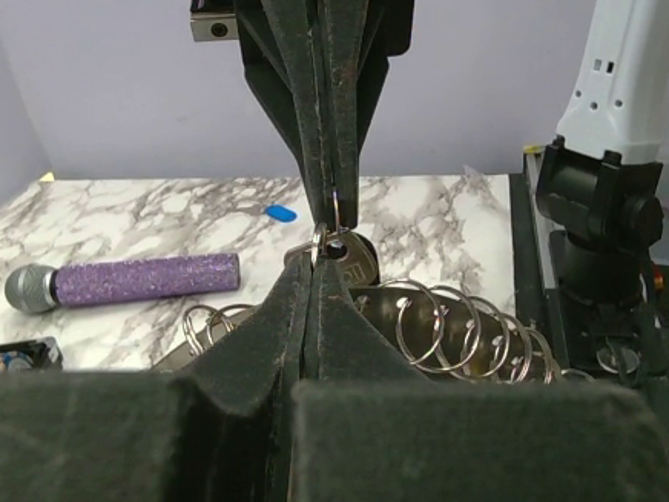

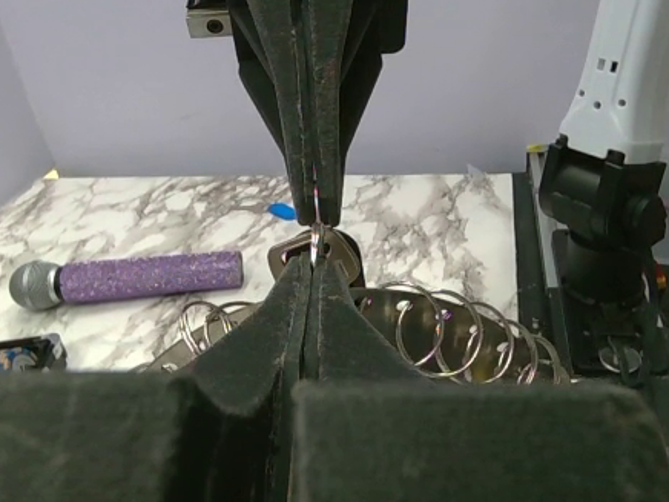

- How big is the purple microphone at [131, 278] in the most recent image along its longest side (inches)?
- 9.3 inches.
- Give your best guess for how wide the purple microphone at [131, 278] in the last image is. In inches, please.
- 1.7 inches.
